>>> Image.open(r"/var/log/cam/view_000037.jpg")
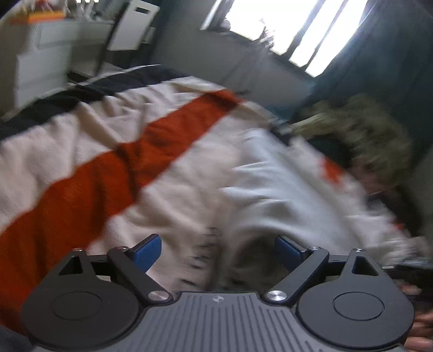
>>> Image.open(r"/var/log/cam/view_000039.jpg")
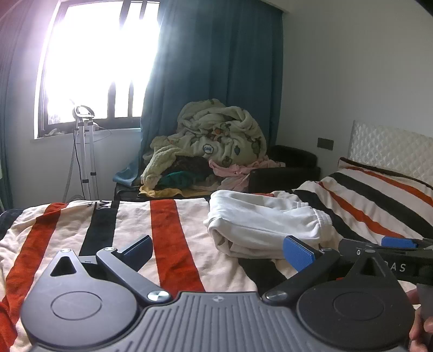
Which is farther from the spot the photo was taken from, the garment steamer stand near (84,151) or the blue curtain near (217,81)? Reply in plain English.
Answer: Of the garment steamer stand near (84,151) and the blue curtain near (217,81), the more remote from the camera is the blue curtain.
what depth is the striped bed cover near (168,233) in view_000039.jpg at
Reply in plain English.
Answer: The striped bed cover near (168,233) in view_000039.jpg appears at a camera distance of 55.9 centimeters.
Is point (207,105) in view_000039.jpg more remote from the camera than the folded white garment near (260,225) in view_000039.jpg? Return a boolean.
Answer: True
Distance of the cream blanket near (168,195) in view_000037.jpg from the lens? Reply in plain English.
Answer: Along the camera's viewing axis, the cream blanket near (168,195) in view_000037.jpg is 24.4 centimeters out.
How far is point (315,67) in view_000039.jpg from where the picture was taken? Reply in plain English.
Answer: Point (315,67) in view_000039.jpg lies at roughly 145.3 centimeters from the camera.
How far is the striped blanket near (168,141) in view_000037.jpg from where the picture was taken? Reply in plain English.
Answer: Seen from the camera, the striped blanket near (168,141) in view_000037.jpg lies at a depth of 32.0 centimeters.
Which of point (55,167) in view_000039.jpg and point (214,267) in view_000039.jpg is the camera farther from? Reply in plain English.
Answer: Of the two, point (55,167) in view_000039.jpg and point (214,267) in view_000039.jpg, the farther is point (55,167) in view_000039.jpg.
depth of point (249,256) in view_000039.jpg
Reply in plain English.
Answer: The distance between the lens and point (249,256) in view_000039.jpg is 49.3 centimeters.
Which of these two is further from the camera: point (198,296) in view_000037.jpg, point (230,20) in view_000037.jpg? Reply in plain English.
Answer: Between point (230,20) in view_000037.jpg and point (198,296) in view_000037.jpg, the one that lies farther from the camera is point (230,20) in view_000037.jpg.
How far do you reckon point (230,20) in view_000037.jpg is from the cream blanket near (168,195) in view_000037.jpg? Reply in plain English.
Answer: The segment joining point (230,20) in view_000037.jpg and the cream blanket near (168,195) in view_000037.jpg has a length of 189.3 centimeters.
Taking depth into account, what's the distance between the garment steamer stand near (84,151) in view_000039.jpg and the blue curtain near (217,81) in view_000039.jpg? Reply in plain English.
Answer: distance from the garment steamer stand near (84,151) in view_000039.jpg to the blue curtain near (217,81) in view_000039.jpg is roughly 131.9 centimeters
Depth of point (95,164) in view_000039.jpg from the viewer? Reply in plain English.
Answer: Point (95,164) in view_000039.jpg appears at a camera distance of 146.3 centimeters.
